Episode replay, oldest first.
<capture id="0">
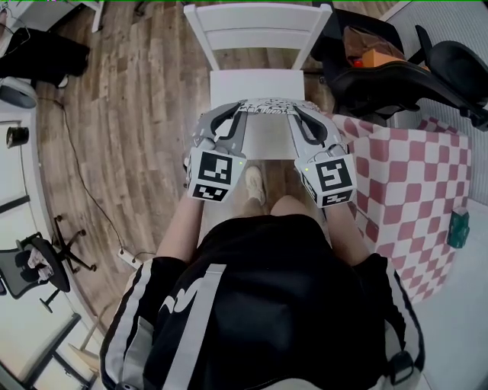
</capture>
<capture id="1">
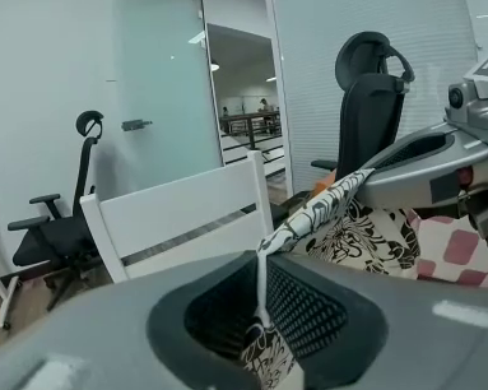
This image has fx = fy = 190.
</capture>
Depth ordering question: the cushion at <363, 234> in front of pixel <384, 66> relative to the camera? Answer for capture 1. yep
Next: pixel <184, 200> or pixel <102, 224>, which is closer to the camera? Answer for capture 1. pixel <102, 224>
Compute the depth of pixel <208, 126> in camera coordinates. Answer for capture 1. 1845 millimetres
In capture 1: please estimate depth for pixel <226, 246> 429 millimetres
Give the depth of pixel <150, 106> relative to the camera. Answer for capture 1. 1454 millimetres
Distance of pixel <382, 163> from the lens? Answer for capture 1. 135 millimetres
